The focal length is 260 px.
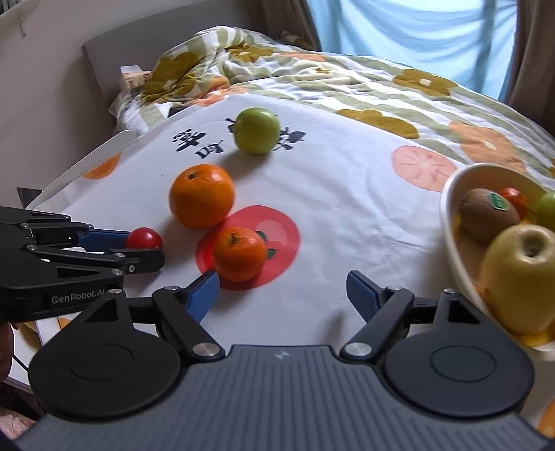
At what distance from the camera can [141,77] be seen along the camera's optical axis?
91.8 centimetres

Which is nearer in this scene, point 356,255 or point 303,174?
point 356,255

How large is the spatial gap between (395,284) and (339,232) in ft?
0.20

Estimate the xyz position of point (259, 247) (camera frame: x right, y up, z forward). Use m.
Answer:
(-0.014, -0.023, 0.170)

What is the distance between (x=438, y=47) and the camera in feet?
3.23

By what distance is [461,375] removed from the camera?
3.9 cm

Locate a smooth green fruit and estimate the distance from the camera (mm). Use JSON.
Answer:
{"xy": [257, 130], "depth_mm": 255}

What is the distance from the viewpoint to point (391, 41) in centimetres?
113.6

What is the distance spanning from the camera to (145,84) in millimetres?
921

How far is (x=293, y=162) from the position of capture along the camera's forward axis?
0.871 feet

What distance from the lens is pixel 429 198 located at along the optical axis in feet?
0.70

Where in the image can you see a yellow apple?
(520, 277)

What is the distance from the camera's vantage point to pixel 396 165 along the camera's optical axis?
0.25 m

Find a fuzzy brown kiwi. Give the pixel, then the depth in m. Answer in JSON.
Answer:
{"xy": [487, 215], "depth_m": 0.148}

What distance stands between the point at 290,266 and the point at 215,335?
0.238 ft

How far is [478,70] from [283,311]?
153.9cm

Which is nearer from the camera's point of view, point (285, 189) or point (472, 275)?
point (472, 275)

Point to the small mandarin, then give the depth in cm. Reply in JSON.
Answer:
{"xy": [239, 253], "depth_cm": 16.3}

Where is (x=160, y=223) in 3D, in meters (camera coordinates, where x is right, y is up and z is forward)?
(-0.112, -0.010, 0.224)

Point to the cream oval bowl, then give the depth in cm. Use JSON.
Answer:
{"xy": [451, 207], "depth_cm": 17.1}

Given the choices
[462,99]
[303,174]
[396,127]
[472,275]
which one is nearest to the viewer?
[472,275]

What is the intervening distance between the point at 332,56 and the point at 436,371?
1.29 meters
